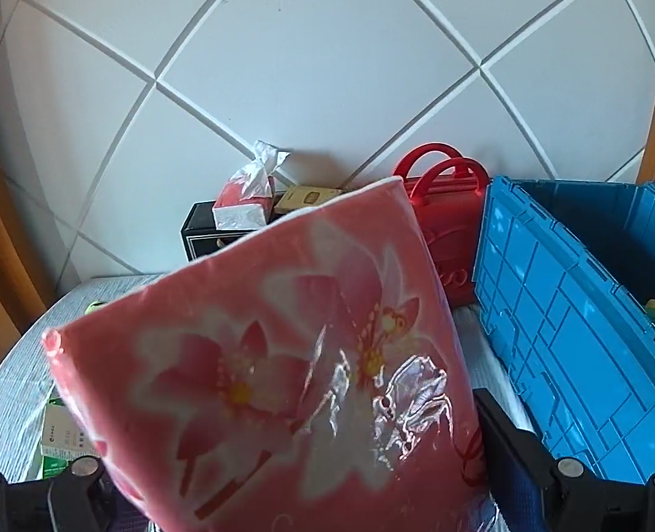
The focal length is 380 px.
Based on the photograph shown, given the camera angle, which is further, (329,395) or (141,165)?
(141,165)

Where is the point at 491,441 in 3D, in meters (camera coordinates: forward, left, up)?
(0.085, -0.044, -0.046)

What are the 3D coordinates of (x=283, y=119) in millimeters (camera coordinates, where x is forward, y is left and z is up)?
(651, 80, 270)

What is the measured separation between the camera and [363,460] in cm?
6.6

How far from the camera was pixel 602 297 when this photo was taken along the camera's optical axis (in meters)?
0.301

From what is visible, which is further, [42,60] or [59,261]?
[59,261]

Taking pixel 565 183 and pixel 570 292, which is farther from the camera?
pixel 565 183

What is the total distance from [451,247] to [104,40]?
737mm

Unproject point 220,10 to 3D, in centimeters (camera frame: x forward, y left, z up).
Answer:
(52.2, 18.2, 44.5)

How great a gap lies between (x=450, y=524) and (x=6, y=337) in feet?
3.851

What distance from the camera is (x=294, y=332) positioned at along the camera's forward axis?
61 millimetres

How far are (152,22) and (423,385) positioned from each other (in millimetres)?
724

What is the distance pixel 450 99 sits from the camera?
0.626 m

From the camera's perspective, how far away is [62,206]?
72.2cm

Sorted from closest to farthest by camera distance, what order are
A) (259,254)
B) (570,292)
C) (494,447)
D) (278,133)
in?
(259,254) → (494,447) → (570,292) → (278,133)

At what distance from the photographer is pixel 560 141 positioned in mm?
663

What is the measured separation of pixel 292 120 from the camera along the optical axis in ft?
2.141

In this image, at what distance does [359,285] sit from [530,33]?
0.744 meters

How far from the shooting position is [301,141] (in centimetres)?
67.7

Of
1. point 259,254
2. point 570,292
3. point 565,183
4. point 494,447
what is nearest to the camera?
point 259,254

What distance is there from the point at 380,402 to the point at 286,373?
0.023 m

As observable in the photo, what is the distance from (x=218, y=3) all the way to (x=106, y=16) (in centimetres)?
22.3

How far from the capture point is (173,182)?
2.337 ft
